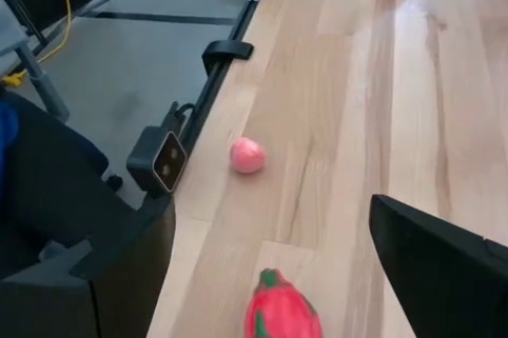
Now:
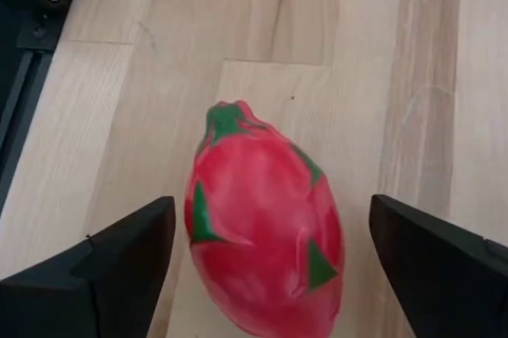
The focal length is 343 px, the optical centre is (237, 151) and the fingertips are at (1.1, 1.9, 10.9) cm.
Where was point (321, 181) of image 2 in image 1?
[316, 317]
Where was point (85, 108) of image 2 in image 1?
[179, 257]
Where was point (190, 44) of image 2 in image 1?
[244, 227]
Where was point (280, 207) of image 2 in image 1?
[295, 329]
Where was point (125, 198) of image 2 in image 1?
[199, 320]
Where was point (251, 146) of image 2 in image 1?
[282, 295]
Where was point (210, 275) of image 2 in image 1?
out of view
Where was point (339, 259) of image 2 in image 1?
out of view
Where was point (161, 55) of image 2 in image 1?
[227, 231]
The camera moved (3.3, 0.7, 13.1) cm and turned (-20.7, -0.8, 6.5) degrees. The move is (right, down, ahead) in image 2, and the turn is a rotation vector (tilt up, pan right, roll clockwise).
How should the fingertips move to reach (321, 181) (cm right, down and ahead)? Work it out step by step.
Match in image 1: (316, 317)
Lens distortion: small
With the camera's turn undone = (316, 317) rotated by (20.7, 0.8, -6.5) degrees = (324, 173)
Parallax in y = 173 - 181 = -8 px, too small to triangulate
Estimated depth ≈ 9.5 cm
Right of the camera = (x - centre x) × depth / focal length = (321 - 237) × 9.5 / 343 = 2.3 cm
Down from the camera = (y - centre y) × depth / focal length = (181 - 151) × 9.5 / 343 = 0.8 cm
From the fingertips = (right, down, depth) - fingertips = (2.3, 0.8, 9.5) - (1.1, 1.9, 10.9) = (1.2, -1.1, -1.4) cm
Between the fingers? maybe
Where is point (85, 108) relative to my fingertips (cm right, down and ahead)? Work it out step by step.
Match in image 1: (179, 257)
Lens distortion: small
With the camera's turn undone = (179, 257) rotated by (20.7, 0.8, -6.5) degrees = (191, 135)
Parallax in x = 191 - 85 = 106 px
Pixels from centre = 191 - 237 = -46 px
Depth = (focal length × move right - pixels from centre × move ahead) / parallax = (343 × 3.3 - (-46) × 13.1) / 106 = (1131.9 - (-602.6)) / 106 = 1734.5 / 106 = 16.4 cm
Right of the camera = (x - centre x) × depth / focal length = (85 - 237) × 16.4 / 343 = -7.3 cm
Down from the camera = (y - centre y) × depth / focal length = (108 - 151) × 16.4 / 343 = -2.1 cm
From the fingertips = (right, down, depth) - fingertips = (-7.3, -2.1, 16.4) - (1.1, 1.9, 10.9) = (-8.4, -4.0, 5.5) cm
Between the fingers? no
